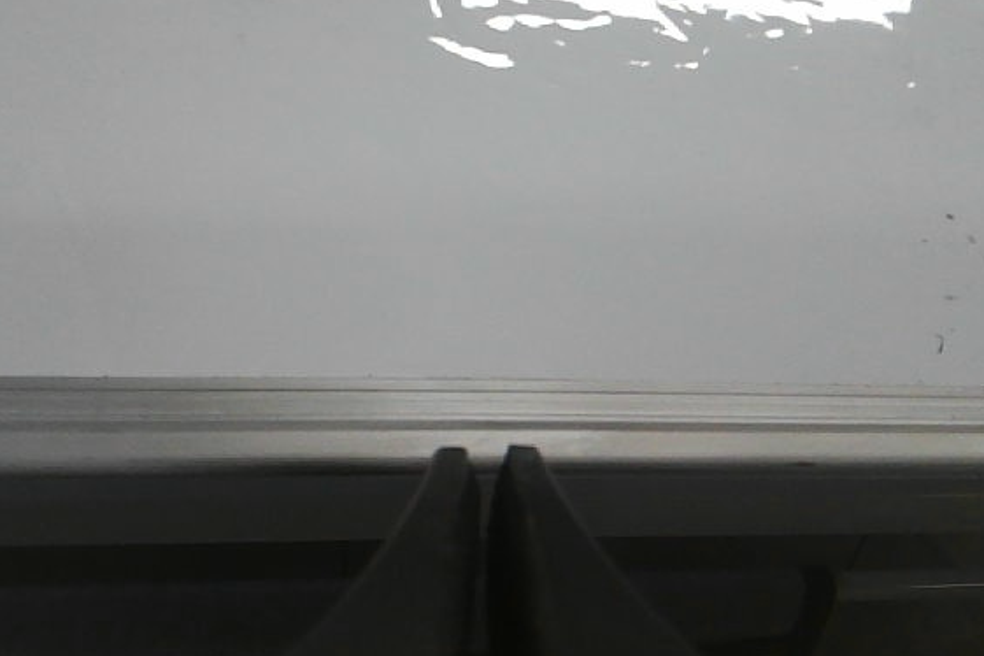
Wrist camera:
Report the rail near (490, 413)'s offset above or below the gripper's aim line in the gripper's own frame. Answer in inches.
It's 0.9in down.

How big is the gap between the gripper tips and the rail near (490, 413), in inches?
Around 2.7in, I'd say.

